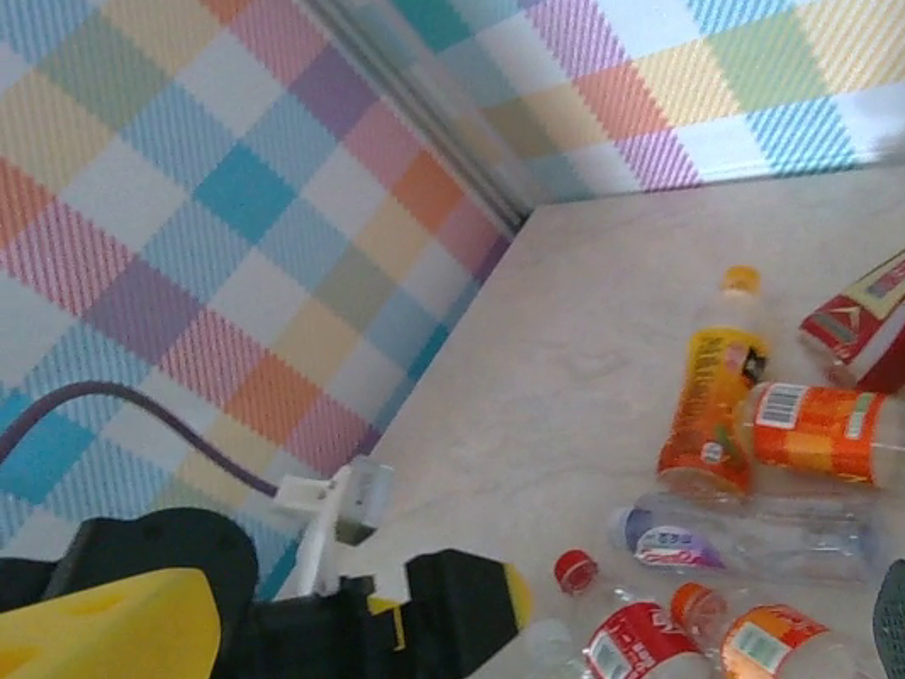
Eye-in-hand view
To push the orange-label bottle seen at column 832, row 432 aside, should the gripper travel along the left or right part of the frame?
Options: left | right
right
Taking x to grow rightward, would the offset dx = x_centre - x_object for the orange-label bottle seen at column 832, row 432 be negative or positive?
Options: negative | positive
negative
